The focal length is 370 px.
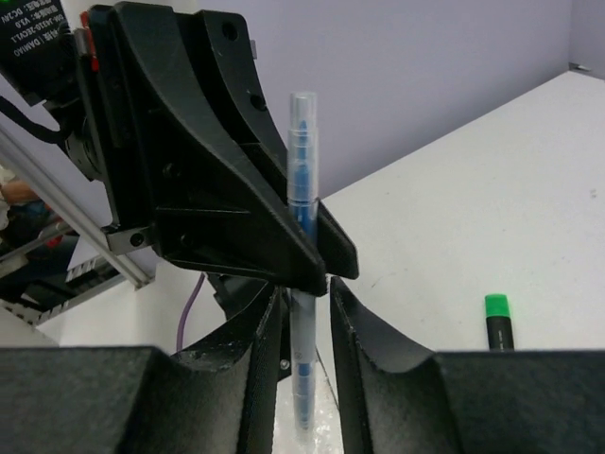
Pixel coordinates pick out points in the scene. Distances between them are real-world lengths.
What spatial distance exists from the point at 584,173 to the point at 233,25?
612 mm

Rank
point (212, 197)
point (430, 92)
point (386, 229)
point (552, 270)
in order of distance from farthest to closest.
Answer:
point (430, 92) > point (386, 229) > point (552, 270) > point (212, 197)

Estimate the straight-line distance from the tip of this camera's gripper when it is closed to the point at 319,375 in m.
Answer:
0.381

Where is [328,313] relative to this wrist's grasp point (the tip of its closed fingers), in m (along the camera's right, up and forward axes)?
(0.029, -0.103, 0.411)

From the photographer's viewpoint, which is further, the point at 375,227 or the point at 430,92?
the point at 430,92

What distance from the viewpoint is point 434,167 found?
0.707 m

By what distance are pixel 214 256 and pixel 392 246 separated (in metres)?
0.487

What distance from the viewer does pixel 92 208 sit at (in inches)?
26.96

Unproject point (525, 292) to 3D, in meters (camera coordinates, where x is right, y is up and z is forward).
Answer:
(0.274, -0.076, 0.469)

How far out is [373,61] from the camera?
0.685 metres

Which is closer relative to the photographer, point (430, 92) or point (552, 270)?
point (552, 270)

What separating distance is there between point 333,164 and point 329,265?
66.8 cm

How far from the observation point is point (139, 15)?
0.422ft

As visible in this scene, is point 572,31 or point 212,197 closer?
point 212,197

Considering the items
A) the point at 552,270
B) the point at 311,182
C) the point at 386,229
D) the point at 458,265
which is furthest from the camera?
the point at 386,229

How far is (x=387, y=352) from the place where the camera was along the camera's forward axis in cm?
7.8

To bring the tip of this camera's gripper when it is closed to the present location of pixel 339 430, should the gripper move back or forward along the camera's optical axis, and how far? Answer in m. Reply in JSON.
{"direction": "forward", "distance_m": 0.281}

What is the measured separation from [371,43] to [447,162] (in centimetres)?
25.9

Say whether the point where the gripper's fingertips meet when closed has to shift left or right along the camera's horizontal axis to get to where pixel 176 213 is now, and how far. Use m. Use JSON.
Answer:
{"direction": "left", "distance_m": 0.052}

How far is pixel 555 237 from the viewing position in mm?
506

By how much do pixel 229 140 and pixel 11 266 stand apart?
1.525m

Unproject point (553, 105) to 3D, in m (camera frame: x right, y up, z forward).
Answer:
(0.467, 0.244, 0.705)

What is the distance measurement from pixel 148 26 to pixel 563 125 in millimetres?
742

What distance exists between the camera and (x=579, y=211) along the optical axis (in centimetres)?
52.1

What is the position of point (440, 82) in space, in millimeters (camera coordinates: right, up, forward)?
(262, 303, 745)

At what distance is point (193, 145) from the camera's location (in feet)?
0.421

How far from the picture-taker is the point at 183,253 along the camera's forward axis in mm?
157
